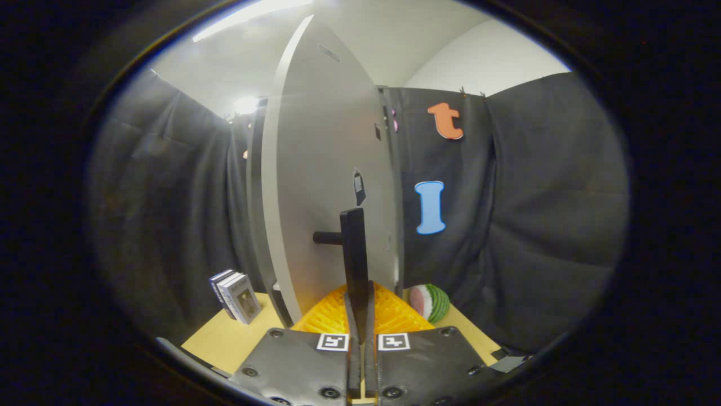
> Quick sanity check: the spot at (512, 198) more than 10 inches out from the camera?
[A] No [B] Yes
[B]
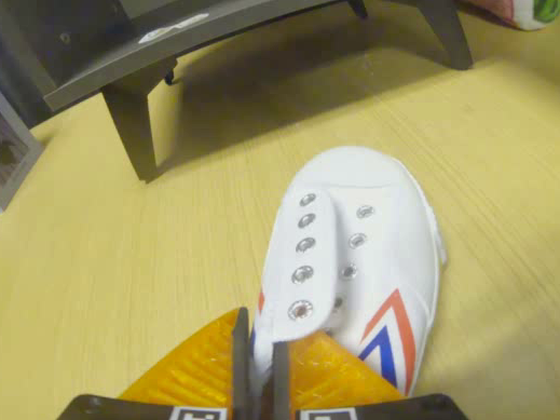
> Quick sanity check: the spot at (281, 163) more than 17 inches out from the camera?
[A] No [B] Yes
[A]
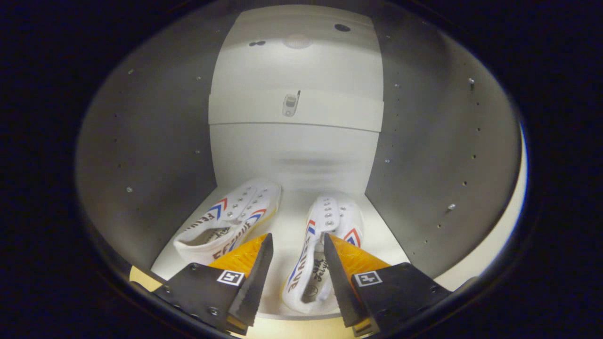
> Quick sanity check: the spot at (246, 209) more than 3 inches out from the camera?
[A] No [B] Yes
[B]
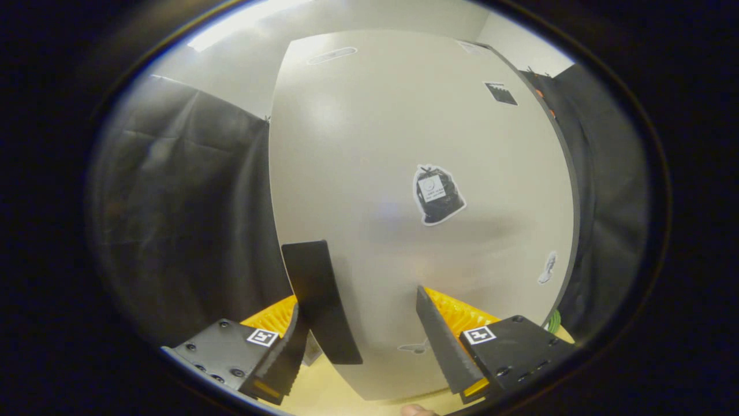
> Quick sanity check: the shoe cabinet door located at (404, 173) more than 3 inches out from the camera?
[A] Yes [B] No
[A]
